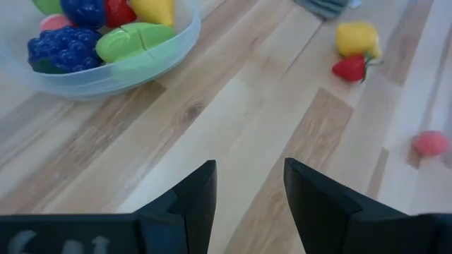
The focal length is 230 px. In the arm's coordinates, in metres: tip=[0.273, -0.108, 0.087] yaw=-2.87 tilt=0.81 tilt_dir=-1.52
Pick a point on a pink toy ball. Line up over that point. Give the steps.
Pink toy ball: at (432, 143)
Where the gripper would land: (215, 199)
Gap right in the picture ~ 0.226 m
Gap up in the picture ~ 0.059 m
Picture right, in the arm's axes = (cos(yaw), sin(yaw)) = (cos(-2.87), sin(-2.87)) = (-0.963, -0.268)
Picture up, in the arm's axes = (-sin(yaw), cos(yaw)) = (0.268, -0.963)
Move = gap right * picture right + gap up * picture up = 0.226 * (-0.963, -0.268) + 0.059 * (0.268, -0.963) = (-0.202, -0.117) m
New position = tip + move = (0.273, -0.108) + (-0.202, -0.117) = (0.071, -0.225) m
Length of the move = sqrt((-0.202)**2 + (-0.117)**2) = 0.233 m
Lined up before the move (within 0.02 m)? 0.233 >= 0.02, so no
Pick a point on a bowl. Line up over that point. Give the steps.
Bowl: at (96, 83)
Where the gripper would land: (215, 199)
Gap right in the picture ~ -0.101 m
Gap up in the picture ~ 0.077 m
Picture right, in the arm's axes = (cos(yaw), sin(yaw)) = (cos(-2.87), sin(-2.87)) = (-0.963, -0.268)
Picture up, in the arm's axes = (-sin(yaw), cos(yaw)) = (0.268, -0.963)
Move = gap right * picture right + gap up * picture up = -0.101 * (-0.963, -0.268) + 0.077 * (0.268, -0.963) = (0.118, -0.047) m
New position = tip + move = (0.273, -0.108) + (0.118, -0.047) = (0.391, -0.155) m
Length of the move = sqrt(0.118**2 + (-0.047)**2) = 0.127 m
Lined up before the move (within 0.02 m)? 0.127 >= 0.02, so no
